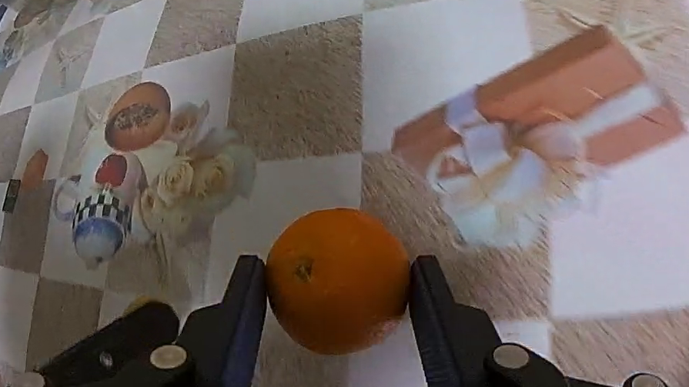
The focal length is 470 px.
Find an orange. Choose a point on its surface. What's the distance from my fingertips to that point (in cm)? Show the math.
Where the fingertips would meet: pixel (336, 278), depth ≈ 12.9 cm
Orange: pixel (337, 279), depth ≈ 10.8 cm
Ahead = object depth - fingertip depth = 10.8 - 12.9 = -2.1 cm
Right of the fingertips ≈ 0.0 cm
Down from the fingertips ≈ -0.6 cm
Straight-line distance = sqrt(ahead^2 + right^2 + down^2) = sqrt((-2.1)^2 + 0.0^2 + (-0.6)^2) = 2.2 cm
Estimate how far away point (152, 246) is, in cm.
20.5
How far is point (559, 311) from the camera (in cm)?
12.8
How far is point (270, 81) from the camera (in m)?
0.208
